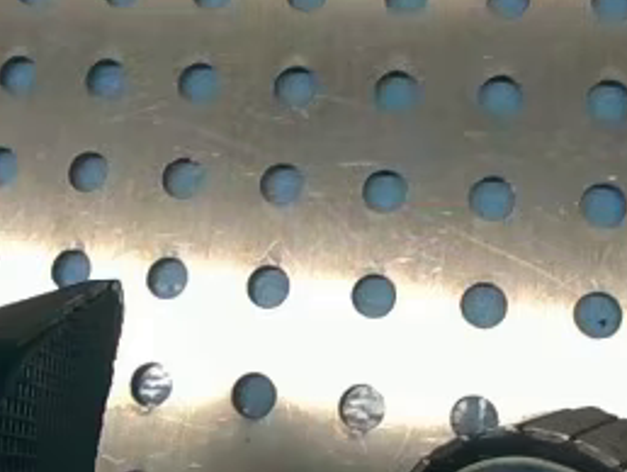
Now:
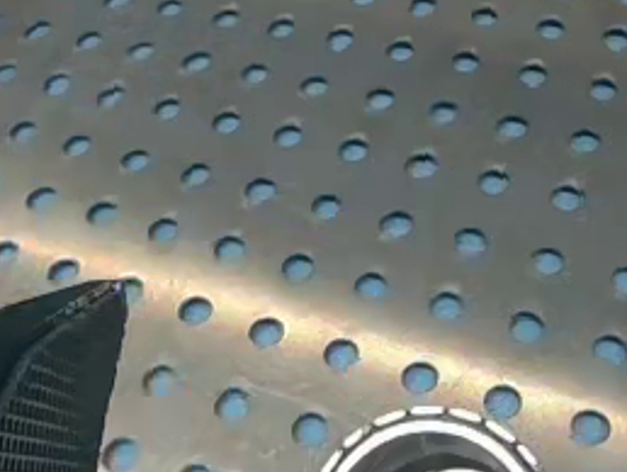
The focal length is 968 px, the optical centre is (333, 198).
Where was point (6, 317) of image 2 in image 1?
on the gripper
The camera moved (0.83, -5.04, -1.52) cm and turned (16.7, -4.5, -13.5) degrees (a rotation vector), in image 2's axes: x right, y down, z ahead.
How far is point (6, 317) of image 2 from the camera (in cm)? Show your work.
Match in image 1: it moves with the camera, so can't triangulate
Depth ≈ 8.6 cm
